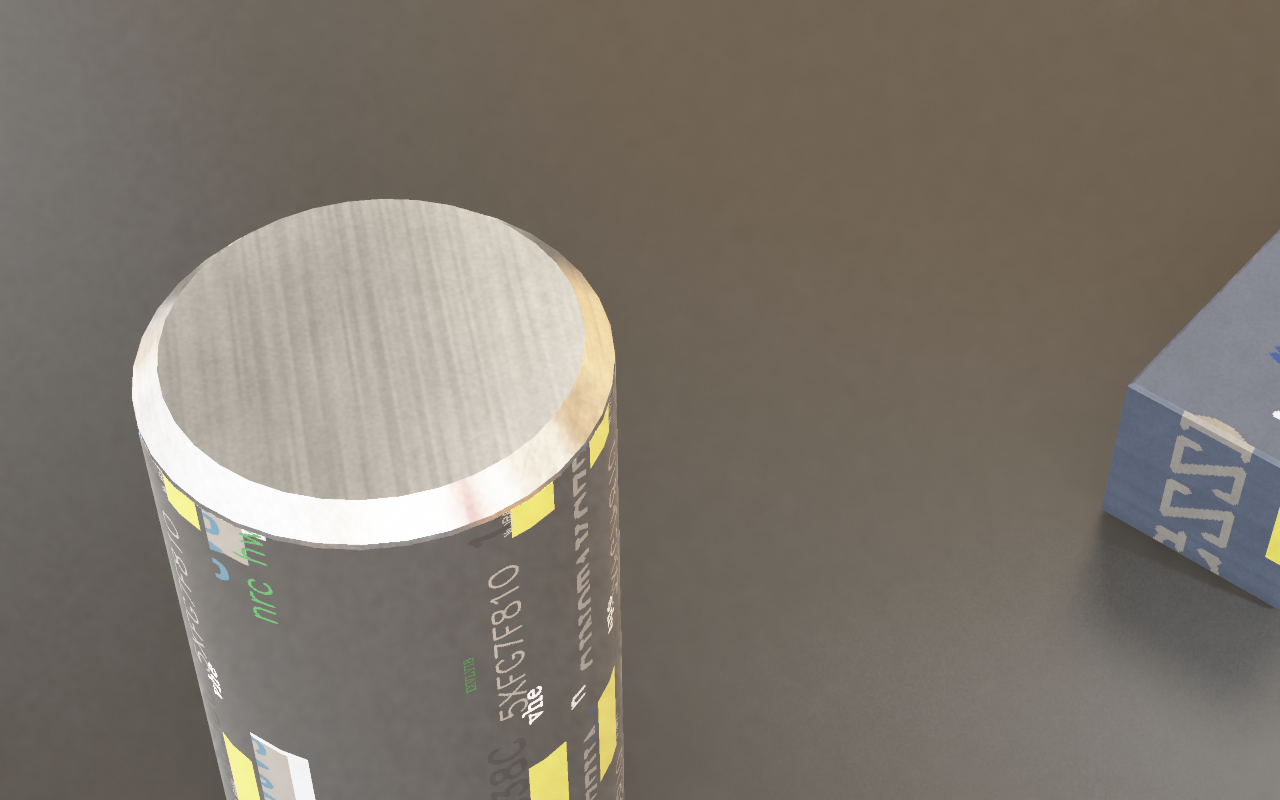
[request] How far is point column 877, row 791 to the can @ column 393, row 507, in cm? Format: JSON
[reply] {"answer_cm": 14.6}
[request] From where the camera is, is the can @ column 393, row 507 the more distant one compared to point column 851, row 184? Format: JSON
[reply] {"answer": false}
[request] Distance of point column 218, row 743 from the lens, in cm? Format: JSON
[reply] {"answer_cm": 35.2}
[request] Taking depth into account, what's the distance between point column 444, row 238 and point column 851, row 184, in cm? Format: JSON
[reply] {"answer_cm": 20.9}
[request] What is the depth value of point column 162, row 567, in cm? Format: JSON
[reply] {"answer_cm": 44.4}
